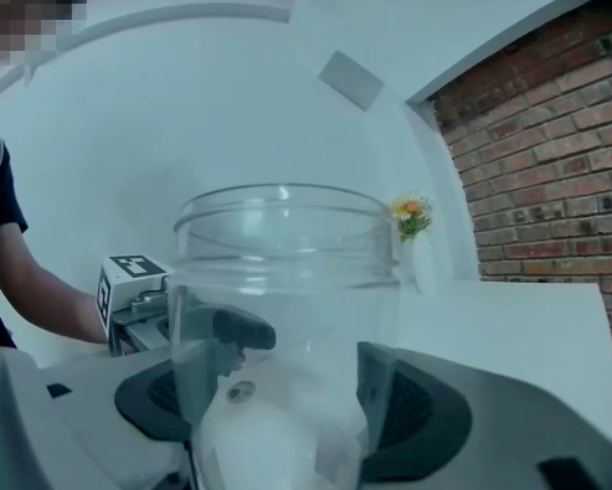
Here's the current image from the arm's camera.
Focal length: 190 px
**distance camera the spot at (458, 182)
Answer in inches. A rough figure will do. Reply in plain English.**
The spot at (458, 182) has a depth from the camera of 23 inches.

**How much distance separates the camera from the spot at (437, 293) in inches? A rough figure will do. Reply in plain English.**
Measured from the camera, the spot at (437, 293) is 20 inches away.

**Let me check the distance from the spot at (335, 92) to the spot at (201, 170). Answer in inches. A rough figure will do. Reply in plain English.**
The spot at (335, 92) and the spot at (201, 170) sit about 23 inches from each other.

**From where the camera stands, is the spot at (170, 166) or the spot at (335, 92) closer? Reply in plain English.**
Of the spot at (170, 166) and the spot at (335, 92), the camera is closer to the spot at (170, 166).

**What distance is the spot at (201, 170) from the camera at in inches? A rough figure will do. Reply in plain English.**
The spot at (201, 170) is at a depth of 17 inches.

